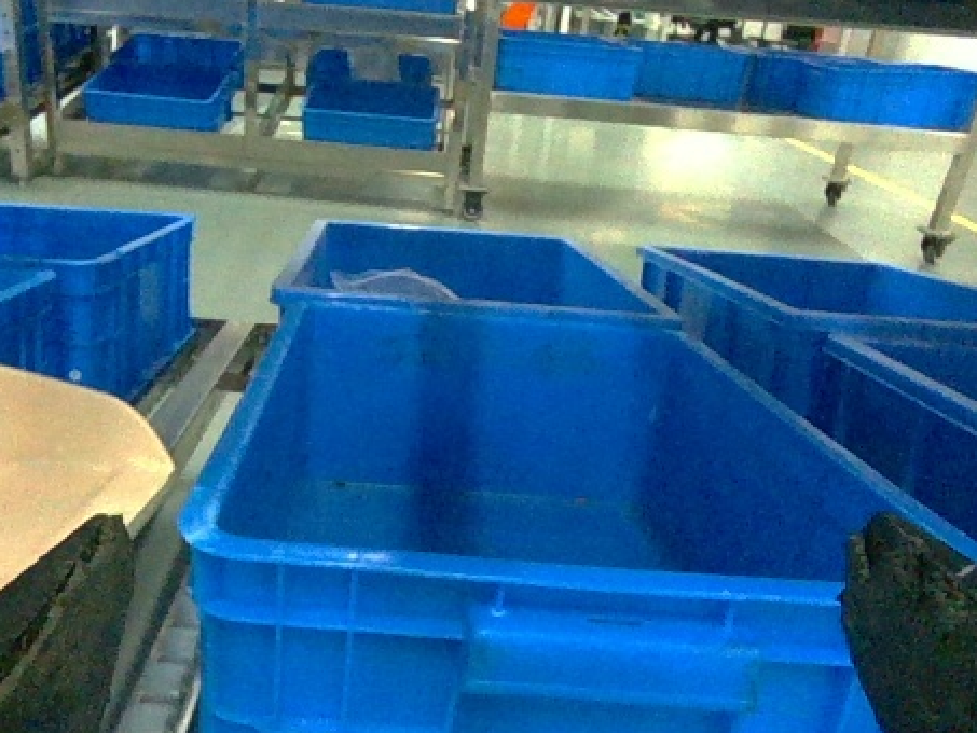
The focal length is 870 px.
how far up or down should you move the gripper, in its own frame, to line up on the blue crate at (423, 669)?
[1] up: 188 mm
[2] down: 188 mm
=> 2
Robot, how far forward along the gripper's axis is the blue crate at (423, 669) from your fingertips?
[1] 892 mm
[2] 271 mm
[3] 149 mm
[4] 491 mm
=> 3
